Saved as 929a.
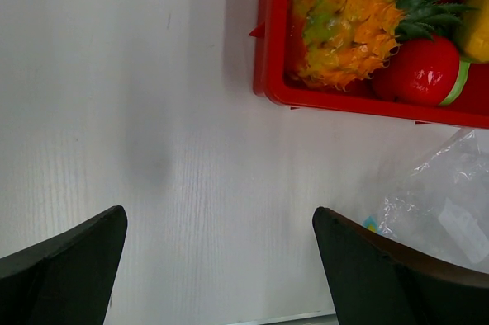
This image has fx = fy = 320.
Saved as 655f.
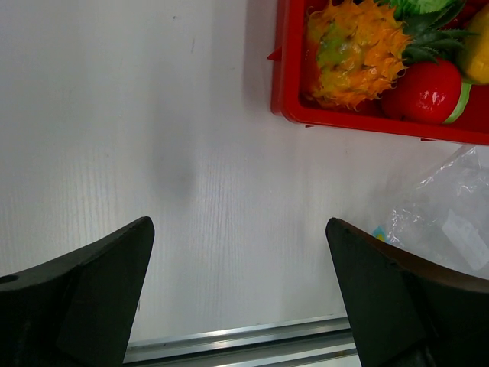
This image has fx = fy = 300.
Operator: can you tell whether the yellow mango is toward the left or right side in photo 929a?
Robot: right
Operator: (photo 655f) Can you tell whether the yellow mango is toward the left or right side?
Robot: right
